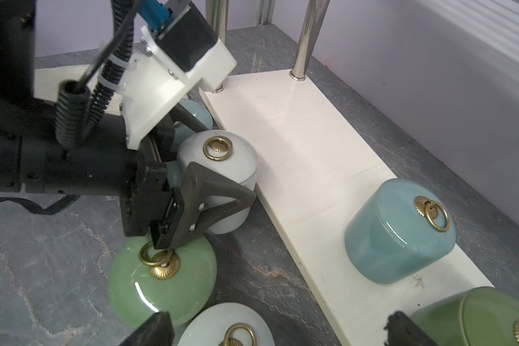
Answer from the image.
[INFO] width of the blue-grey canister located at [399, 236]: 97 millimeters
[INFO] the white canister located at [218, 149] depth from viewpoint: 222 millimeters
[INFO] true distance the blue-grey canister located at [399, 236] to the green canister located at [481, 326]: 75 millimeters
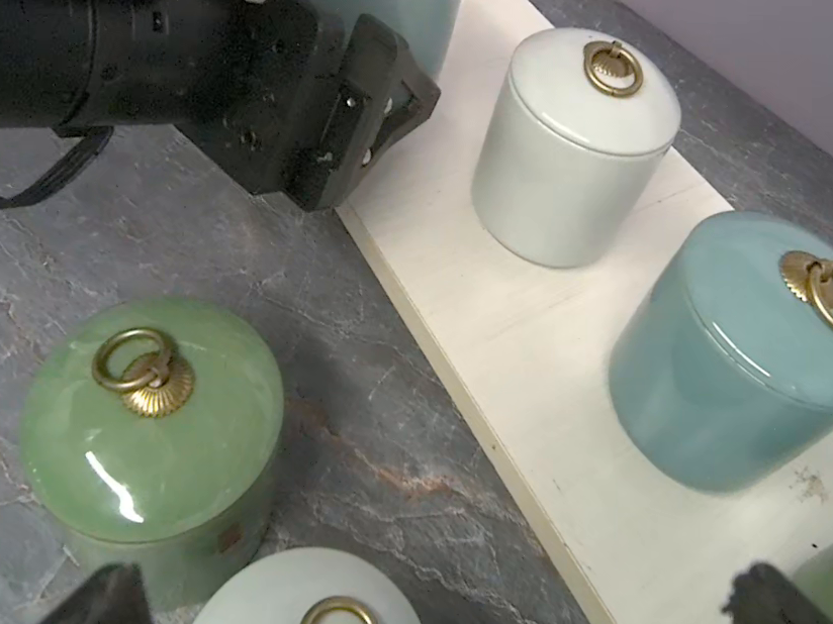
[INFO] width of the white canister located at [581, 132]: 68 millimeters
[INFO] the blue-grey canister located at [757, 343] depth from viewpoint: 216 millimeters
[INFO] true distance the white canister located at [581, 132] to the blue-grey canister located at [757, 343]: 96 millimeters
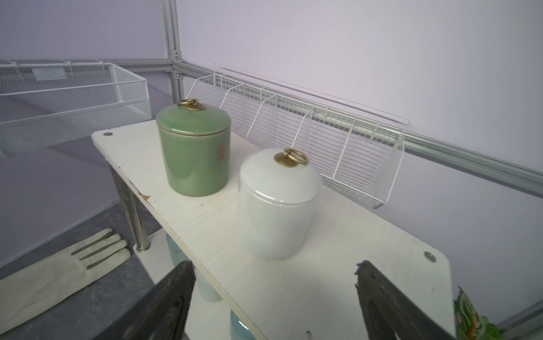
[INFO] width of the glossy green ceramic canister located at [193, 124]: 74 millimeters
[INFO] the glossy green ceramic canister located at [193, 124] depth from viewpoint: 196 millimeters
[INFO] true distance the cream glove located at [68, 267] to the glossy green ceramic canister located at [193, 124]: 544 millimeters
